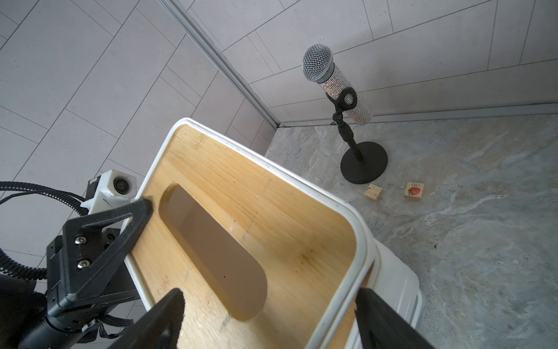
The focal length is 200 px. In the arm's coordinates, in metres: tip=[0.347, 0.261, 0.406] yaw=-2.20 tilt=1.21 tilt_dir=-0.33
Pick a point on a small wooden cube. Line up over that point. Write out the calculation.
Small wooden cube: at (415, 188)
Where the gripper would land: (289, 301)
Offset right in the image ≈ 0.100 m
Offset up in the image ≈ 0.230 m
Image right, in the arm's axes = (cos(yaw), sin(yaw)) = (cos(-2.20), sin(-2.20)) = (-0.589, -0.808)
Image up, in the arm's axes = (-sin(yaw), cos(yaw)) = (0.808, -0.589)
Move = offset right * image right + offset up * image up = 0.100 * (-0.589, -0.808) + 0.230 * (0.808, -0.589) = (0.127, -0.216) m
Goal = tip + move = (0.347, 0.261) + (0.127, -0.216) = (0.474, 0.045) m
Distance to move = sqrt(0.127^2 + (-0.216)^2) = 0.251 m
Lined up already (within 0.02 m)? 0.251 >= 0.02, so no
